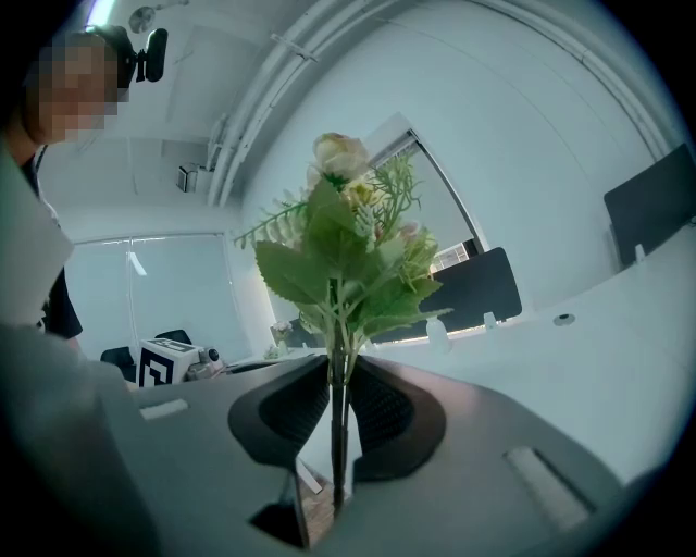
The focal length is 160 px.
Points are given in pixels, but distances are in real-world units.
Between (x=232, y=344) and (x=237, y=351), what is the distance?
0.346 ft

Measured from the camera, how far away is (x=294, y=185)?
44.91 inches

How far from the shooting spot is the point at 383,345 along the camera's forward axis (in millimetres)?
741

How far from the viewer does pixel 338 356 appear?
94 mm

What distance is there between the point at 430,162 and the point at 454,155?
261 millimetres

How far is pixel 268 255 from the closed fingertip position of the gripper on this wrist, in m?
0.077

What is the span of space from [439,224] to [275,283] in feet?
2.870

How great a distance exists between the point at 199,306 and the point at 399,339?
6.644ft

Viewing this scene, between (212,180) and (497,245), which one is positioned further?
(212,180)

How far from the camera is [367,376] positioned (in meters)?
0.079

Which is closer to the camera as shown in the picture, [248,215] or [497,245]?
[497,245]

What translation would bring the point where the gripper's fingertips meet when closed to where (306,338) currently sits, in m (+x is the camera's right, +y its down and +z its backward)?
(-0.299, 0.418, -1.079)

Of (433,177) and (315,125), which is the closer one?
(433,177)

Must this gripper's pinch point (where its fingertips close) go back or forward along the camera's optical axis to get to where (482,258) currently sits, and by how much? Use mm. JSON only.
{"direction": "forward", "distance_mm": 331}

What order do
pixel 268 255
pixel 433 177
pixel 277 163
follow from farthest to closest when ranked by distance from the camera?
1. pixel 277 163
2. pixel 433 177
3. pixel 268 255

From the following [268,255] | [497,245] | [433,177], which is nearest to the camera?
[268,255]

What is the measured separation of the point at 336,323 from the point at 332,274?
0.094 feet

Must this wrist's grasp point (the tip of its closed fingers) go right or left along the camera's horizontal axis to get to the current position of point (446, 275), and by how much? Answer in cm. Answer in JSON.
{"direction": "right", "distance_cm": 35.5}

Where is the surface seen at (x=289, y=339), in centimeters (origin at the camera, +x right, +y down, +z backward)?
(-48.4, 53.8, -131.2)

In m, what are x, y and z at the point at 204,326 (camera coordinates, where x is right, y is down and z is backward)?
(-1.547, 0.547, -1.430)

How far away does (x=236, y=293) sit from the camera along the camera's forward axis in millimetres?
1757

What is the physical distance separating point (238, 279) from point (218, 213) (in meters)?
0.986

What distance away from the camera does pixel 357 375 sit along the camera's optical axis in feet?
0.288

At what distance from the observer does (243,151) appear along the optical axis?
4.185ft

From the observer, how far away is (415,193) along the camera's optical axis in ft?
2.591

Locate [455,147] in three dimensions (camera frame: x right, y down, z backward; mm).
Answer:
(425, -507, -473)

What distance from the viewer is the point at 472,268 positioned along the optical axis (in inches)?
18.16
